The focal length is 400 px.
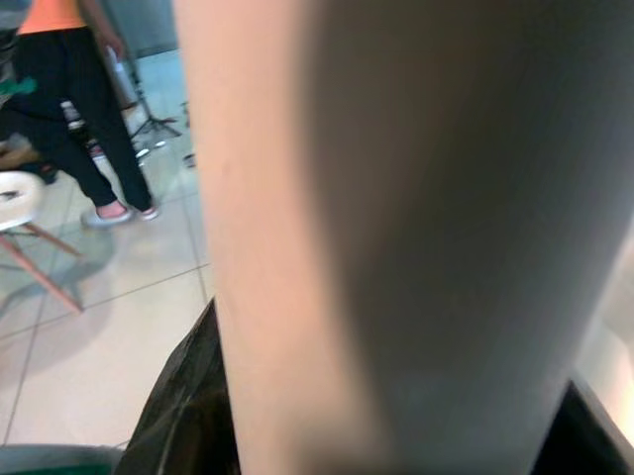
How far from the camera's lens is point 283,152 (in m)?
0.048

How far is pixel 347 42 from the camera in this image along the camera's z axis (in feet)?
0.139

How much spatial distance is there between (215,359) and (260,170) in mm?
33

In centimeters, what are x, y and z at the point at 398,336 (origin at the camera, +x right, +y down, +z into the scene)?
(1.1, 1.4, 5.4)

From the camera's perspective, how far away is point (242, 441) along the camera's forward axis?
0.208 ft

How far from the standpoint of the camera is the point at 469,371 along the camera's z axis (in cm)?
5.6

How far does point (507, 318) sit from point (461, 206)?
17 millimetres

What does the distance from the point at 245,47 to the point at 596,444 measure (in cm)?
7.4

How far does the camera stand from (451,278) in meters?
0.050

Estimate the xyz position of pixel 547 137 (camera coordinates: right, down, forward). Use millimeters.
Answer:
(25, -11, 44)

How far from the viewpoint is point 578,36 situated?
40 mm

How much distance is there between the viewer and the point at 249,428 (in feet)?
0.204

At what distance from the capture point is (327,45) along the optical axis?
0.141 feet

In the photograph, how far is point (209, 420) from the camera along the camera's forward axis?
5.9cm

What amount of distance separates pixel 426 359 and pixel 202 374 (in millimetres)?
34

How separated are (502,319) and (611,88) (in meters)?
0.029

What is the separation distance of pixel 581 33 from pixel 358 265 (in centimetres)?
3.4

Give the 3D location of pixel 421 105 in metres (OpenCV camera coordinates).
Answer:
(0.011, -0.014, 0.043)
